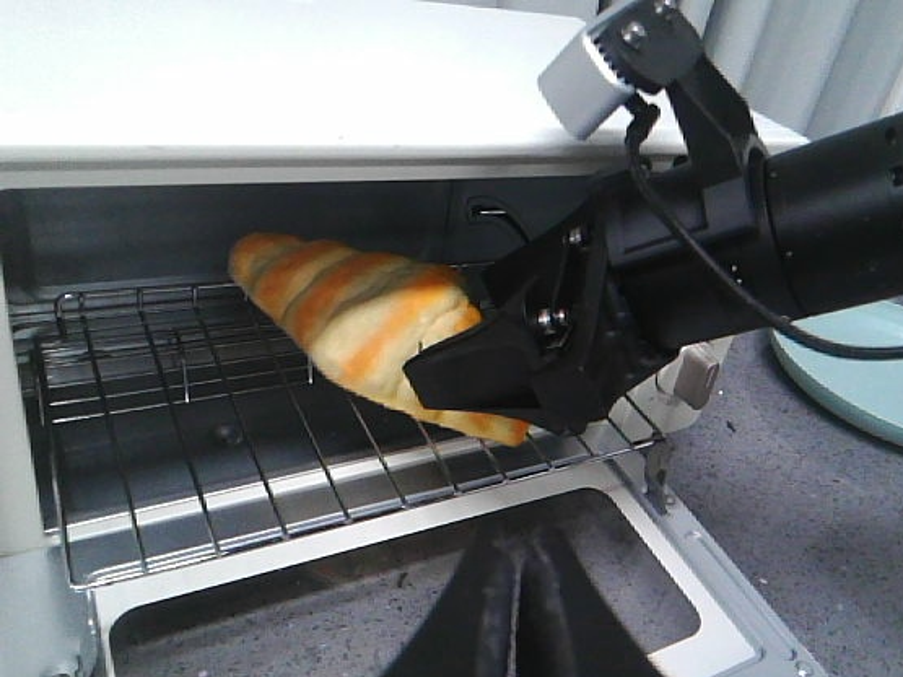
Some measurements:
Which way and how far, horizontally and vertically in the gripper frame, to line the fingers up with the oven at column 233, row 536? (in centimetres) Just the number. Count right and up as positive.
[-11.2, -10.8]
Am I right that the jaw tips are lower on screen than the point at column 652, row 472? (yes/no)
Yes.
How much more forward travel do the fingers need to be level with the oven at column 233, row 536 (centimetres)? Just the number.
18.2
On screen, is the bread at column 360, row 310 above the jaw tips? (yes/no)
Yes.
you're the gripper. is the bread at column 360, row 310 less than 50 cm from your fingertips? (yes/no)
Yes.
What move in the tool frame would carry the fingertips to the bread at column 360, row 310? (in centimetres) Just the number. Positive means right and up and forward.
[-6.2, -2.4, 21.6]
